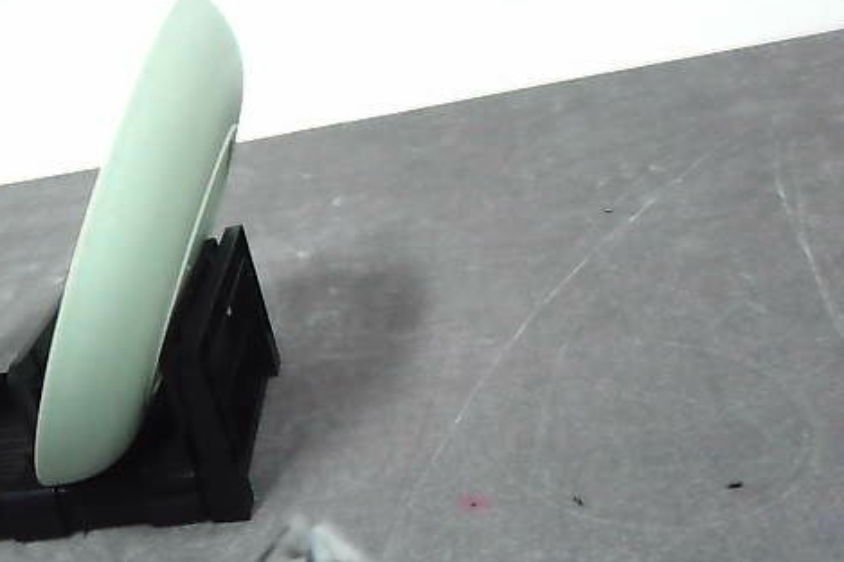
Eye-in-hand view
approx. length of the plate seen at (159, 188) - 175 mm
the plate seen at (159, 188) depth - 240 mm
